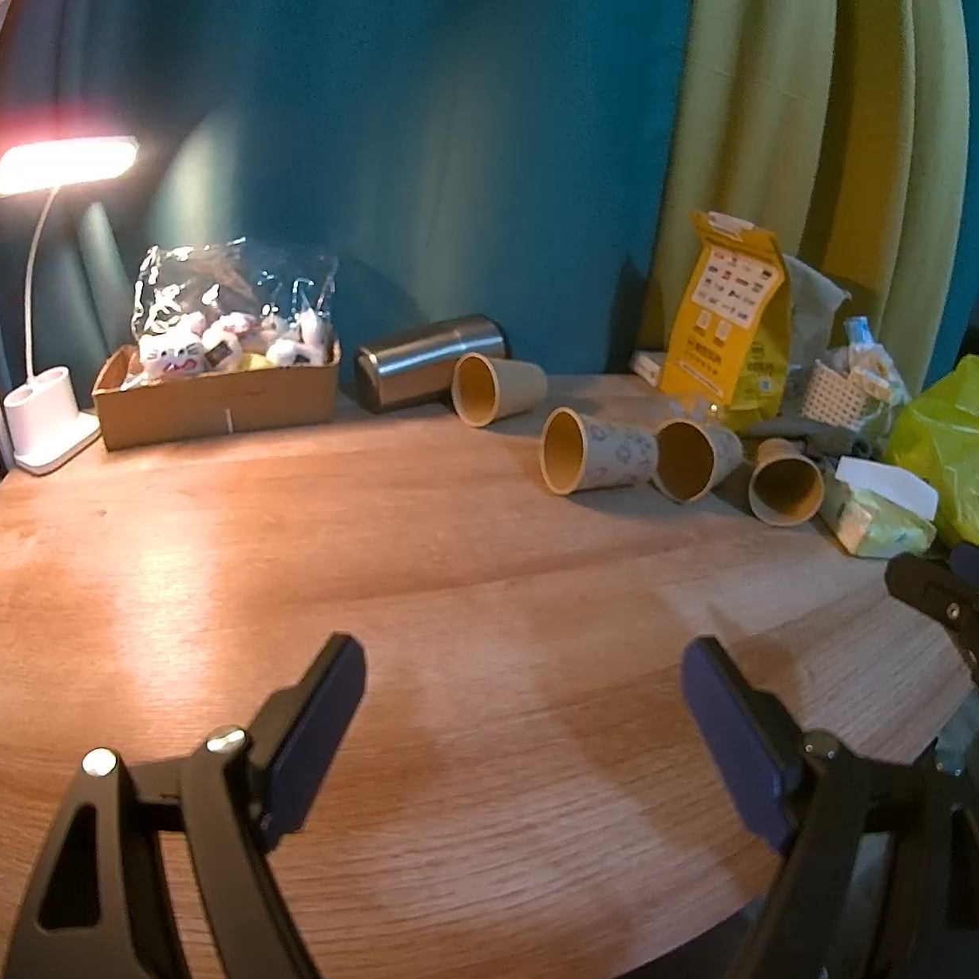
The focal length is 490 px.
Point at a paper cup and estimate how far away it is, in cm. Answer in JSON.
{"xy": [586, 452], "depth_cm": 37.5}
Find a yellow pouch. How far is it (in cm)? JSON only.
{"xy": [728, 344], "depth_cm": 51.2}
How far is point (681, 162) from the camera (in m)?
0.516
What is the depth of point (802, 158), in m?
0.500
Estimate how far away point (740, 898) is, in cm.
16.5
